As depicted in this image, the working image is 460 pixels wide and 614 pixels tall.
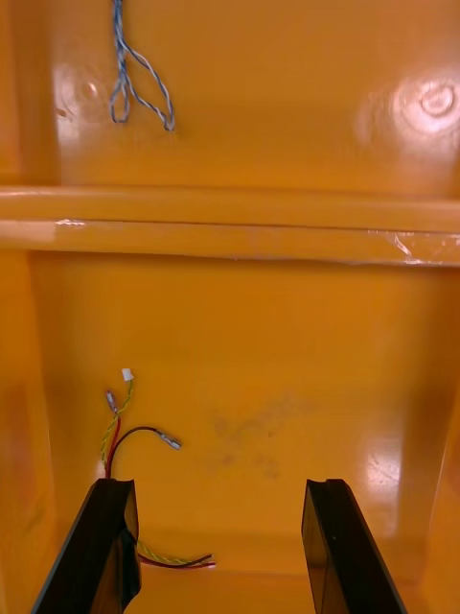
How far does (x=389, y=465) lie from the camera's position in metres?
0.285

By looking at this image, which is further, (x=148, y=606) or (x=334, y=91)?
(x=148, y=606)

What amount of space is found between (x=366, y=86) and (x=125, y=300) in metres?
0.202

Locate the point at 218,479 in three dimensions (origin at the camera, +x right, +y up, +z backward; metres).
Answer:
(-0.003, -0.133, -0.292)

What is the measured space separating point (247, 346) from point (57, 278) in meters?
0.139

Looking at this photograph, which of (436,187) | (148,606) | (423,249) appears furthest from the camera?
(148,606)

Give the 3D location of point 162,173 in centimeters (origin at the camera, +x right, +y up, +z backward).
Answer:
(-3.8, 8.4, -23.8)

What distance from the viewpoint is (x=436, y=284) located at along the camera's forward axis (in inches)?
9.89

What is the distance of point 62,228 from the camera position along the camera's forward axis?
0.186 metres

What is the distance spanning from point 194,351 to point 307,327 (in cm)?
8.0

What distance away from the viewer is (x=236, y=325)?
0.860ft

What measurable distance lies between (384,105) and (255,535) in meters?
0.325

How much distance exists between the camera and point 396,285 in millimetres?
252

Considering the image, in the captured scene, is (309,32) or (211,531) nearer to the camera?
(309,32)

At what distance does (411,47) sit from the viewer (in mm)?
218

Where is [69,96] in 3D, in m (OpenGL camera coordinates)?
(-0.093, 0.128, -0.229)

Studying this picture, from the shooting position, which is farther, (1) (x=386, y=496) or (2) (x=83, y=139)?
(1) (x=386, y=496)

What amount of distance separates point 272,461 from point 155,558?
132 mm

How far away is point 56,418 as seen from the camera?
0.283 meters

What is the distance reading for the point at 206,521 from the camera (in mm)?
301

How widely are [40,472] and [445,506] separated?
1.006 ft

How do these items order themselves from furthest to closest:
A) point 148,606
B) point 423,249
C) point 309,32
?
point 148,606
point 309,32
point 423,249

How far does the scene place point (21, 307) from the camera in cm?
25.3
